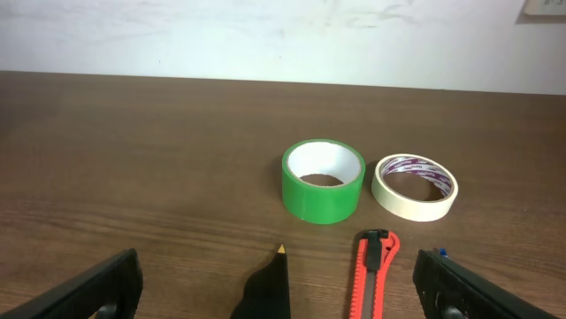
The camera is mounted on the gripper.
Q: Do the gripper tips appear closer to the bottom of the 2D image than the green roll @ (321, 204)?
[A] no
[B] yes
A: B
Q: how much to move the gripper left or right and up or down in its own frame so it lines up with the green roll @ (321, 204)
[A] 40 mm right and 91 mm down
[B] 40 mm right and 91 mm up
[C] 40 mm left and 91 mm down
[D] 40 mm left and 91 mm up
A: A
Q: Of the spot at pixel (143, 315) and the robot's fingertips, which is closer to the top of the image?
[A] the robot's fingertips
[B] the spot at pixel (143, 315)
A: A
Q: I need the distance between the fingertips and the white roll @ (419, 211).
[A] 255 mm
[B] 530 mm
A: A
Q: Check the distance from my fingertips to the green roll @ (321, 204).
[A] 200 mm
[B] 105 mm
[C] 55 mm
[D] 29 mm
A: A
